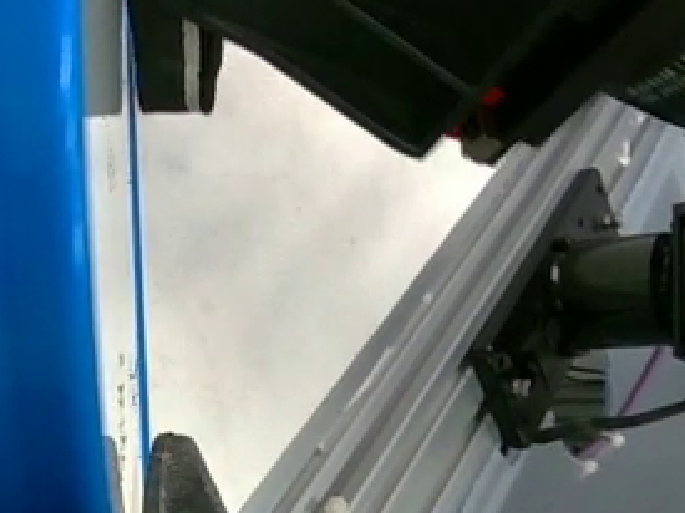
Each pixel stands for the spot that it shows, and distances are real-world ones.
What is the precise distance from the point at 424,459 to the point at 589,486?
7.52 inches

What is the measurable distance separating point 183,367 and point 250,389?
0.124 feet

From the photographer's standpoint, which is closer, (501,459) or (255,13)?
(255,13)

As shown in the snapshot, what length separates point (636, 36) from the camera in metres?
0.237

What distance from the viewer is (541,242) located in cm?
58.5

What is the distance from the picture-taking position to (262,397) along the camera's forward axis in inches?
14.66

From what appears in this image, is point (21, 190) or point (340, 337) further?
point (340, 337)

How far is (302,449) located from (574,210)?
0.291 m

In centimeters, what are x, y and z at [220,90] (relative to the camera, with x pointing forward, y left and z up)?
(37.0, 4.6, 6.2)

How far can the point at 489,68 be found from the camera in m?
0.242

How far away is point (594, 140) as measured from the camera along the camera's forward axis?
0.675 meters

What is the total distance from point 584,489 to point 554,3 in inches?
17.44

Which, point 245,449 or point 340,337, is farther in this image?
point 340,337

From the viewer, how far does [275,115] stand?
397 millimetres

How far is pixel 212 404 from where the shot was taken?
0.349 meters

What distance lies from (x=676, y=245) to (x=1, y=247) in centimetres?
51.4

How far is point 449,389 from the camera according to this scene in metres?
0.493

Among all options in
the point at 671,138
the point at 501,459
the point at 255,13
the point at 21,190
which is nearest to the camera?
the point at 21,190

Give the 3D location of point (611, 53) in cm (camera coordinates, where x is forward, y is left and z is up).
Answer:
(24.1, -6.0, 4.6)

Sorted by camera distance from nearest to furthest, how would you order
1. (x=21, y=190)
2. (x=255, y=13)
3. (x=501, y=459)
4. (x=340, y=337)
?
(x=21, y=190), (x=255, y=13), (x=340, y=337), (x=501, y=459)

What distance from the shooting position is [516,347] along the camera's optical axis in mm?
536

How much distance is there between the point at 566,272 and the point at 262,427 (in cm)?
25.4

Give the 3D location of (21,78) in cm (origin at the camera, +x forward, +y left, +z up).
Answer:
(5.1, 1.7, 1.0)
